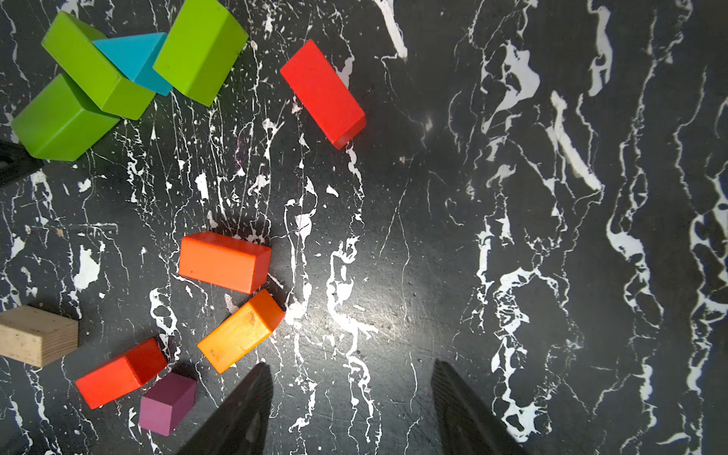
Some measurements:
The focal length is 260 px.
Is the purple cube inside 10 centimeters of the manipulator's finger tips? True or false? False
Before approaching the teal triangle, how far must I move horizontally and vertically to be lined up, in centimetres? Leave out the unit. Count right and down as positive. (-16, -11)
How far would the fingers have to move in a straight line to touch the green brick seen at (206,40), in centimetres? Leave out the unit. 21
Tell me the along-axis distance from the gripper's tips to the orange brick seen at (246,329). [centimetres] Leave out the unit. 8
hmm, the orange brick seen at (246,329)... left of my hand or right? left
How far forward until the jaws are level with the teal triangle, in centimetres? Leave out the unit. 15
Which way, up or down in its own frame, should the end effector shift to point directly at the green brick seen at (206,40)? up
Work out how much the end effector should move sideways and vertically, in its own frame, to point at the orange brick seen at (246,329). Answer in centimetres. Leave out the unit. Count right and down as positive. (-9, 7)
